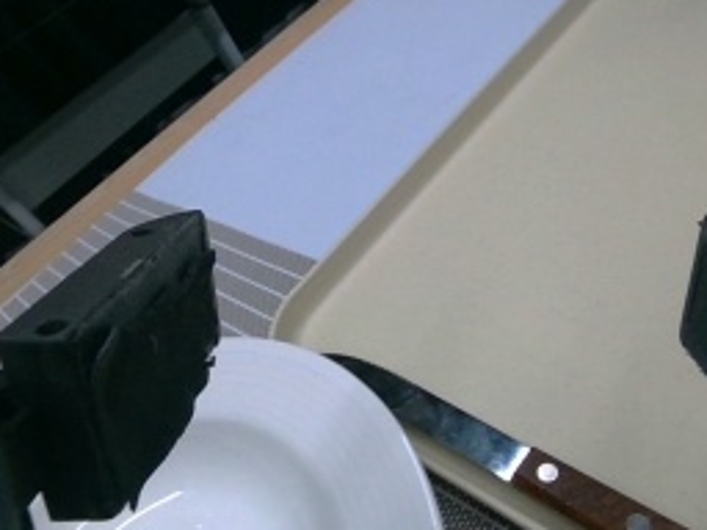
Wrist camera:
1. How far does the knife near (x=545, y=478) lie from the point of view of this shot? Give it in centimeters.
~16.5 cm
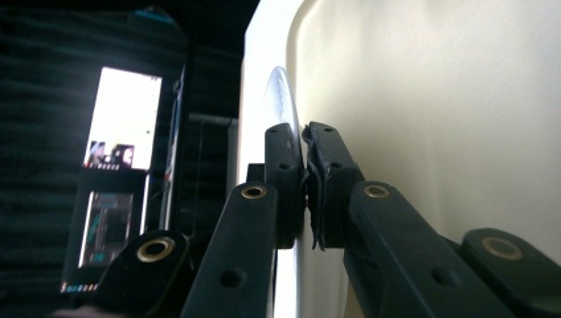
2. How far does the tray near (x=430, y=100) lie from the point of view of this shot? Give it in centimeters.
~15.6 cm
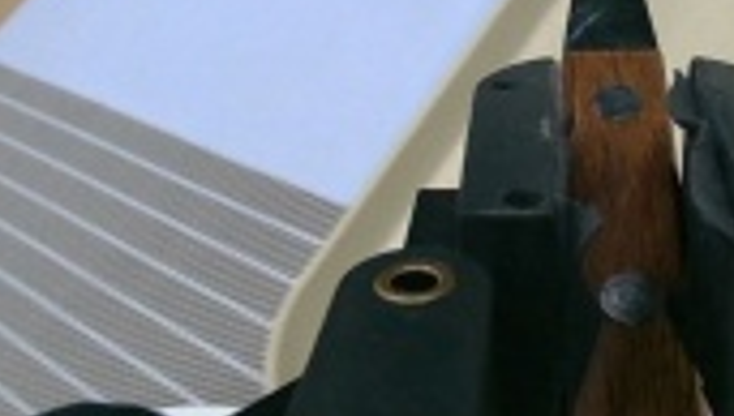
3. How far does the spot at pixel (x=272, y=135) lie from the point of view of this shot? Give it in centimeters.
~29.1 cm
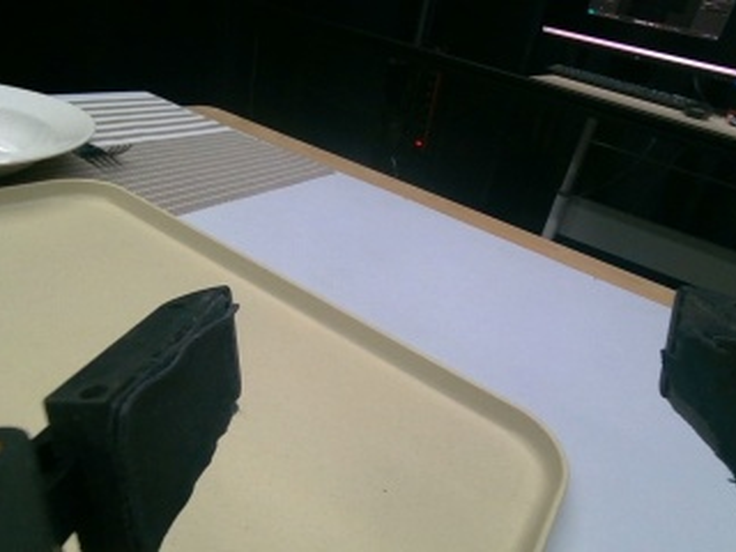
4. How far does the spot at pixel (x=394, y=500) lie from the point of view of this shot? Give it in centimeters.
~19.9 cm
